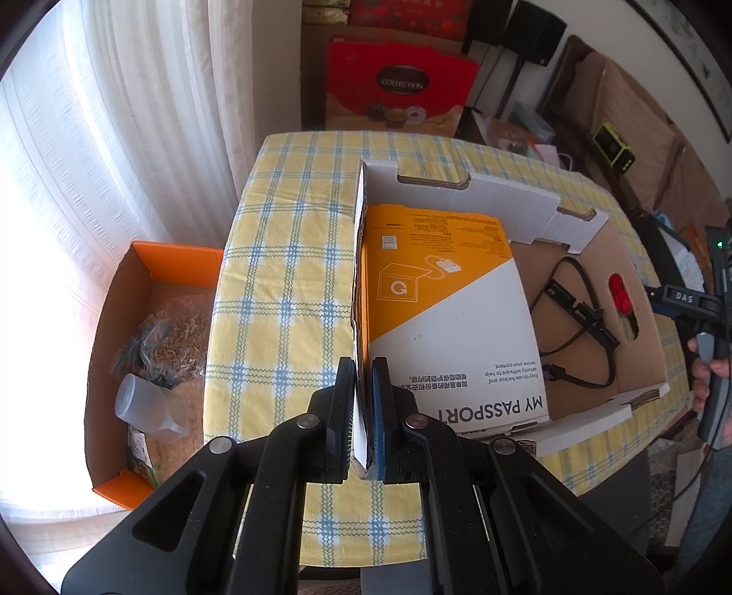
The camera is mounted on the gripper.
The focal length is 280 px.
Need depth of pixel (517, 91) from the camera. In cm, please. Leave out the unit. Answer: 78.2
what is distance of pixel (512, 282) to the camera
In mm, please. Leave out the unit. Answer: 162
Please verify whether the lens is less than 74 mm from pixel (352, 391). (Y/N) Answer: N
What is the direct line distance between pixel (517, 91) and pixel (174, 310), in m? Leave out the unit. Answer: 1.285
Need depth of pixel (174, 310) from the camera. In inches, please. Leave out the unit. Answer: 12.0
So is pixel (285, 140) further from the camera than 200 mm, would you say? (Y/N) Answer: Y
